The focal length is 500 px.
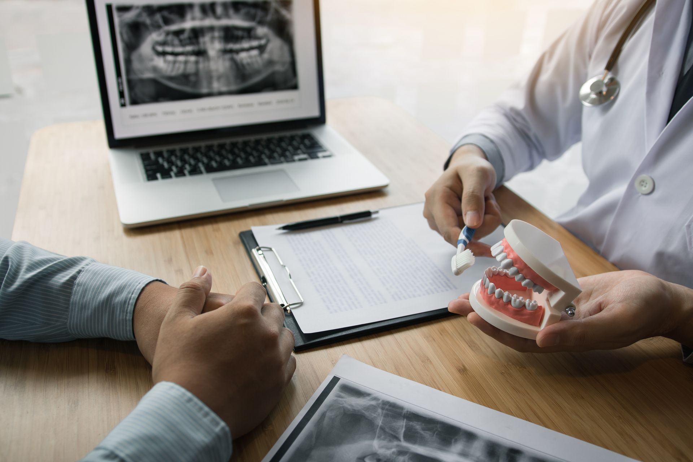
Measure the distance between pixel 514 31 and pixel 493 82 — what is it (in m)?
0.31

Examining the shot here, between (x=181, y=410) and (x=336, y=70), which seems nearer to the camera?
(x=181, y=410)

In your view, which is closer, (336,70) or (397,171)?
(397,171)

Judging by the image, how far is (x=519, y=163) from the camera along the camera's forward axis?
1.12 metres

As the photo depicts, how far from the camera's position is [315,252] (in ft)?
2.74

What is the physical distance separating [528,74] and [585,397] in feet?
2.51

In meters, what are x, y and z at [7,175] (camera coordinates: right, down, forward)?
(-1.28, -0.21, 1.88)

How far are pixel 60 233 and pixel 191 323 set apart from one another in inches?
18.4

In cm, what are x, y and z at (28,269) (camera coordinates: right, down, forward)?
(-43, 5, 68)

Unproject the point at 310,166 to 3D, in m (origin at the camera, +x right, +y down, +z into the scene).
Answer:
(-0.08, -0.14, 1.10)

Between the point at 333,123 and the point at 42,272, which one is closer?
the point at 42,272

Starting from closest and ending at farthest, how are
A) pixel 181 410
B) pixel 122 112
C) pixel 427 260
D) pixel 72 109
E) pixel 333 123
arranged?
pixel 181 410 → pixel 427 260 → pixel 122 112 → pixel 333 123 → pixel 72 109

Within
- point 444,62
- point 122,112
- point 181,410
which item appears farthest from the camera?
point 444,62

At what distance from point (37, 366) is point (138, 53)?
73 centimetres

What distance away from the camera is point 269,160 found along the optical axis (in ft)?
3.67

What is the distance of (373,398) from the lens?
57cm

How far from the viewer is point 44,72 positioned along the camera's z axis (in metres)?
2.03

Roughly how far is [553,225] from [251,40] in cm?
78

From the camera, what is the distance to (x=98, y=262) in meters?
0.74

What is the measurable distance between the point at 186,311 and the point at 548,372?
453mm

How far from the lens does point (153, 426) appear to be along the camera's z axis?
475 millimetres

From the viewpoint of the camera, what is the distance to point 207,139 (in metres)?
1.19

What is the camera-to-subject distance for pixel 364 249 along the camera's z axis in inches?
33.5
